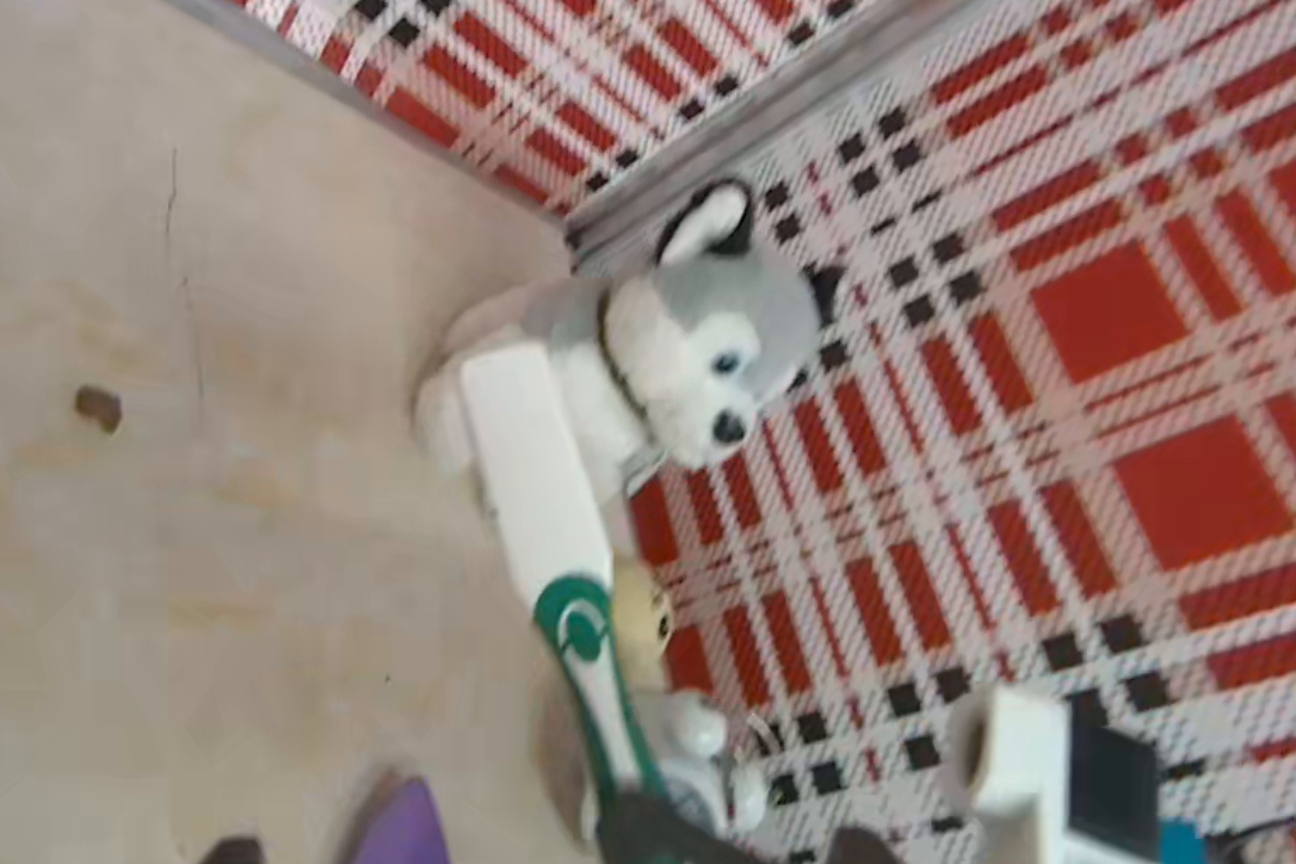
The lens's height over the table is 353 mm.
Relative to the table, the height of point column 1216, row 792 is 272 mm.
